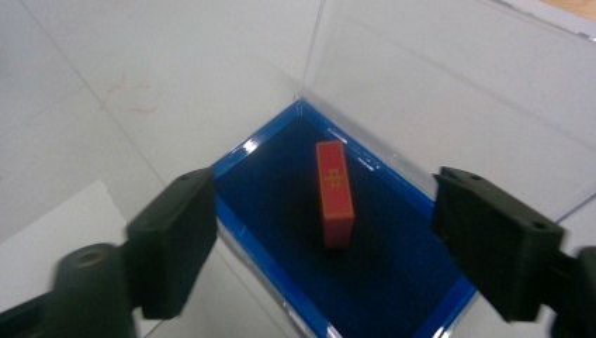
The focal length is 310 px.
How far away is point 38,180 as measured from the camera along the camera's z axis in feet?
0.637

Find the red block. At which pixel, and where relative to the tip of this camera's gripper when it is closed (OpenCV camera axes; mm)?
(333,192), offset (4, 2, -1)

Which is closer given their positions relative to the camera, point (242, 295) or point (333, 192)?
point (333, 192)

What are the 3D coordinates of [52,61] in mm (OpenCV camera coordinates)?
(-202, -88, 250)

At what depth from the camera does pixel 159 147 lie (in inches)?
7.82

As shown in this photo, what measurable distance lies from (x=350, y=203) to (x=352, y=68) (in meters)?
0.139

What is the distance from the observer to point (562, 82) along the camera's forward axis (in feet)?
0.651

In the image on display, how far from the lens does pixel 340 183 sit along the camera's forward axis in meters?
0.107

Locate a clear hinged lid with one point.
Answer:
(451, 85)

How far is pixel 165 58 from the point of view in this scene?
0.241 m

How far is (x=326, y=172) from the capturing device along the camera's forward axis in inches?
3.89

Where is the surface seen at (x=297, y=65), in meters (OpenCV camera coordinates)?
(0.000, -0.076, 0.225)

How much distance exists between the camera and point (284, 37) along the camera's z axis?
0.241 metres

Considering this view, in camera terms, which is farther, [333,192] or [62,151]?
[62,151]

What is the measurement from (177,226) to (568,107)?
0.767 ft

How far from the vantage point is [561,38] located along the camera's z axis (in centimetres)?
21.9

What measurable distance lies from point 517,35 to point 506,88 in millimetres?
56

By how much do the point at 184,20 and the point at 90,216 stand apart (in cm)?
17.9

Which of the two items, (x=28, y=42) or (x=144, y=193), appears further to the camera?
(x=28, y=42)
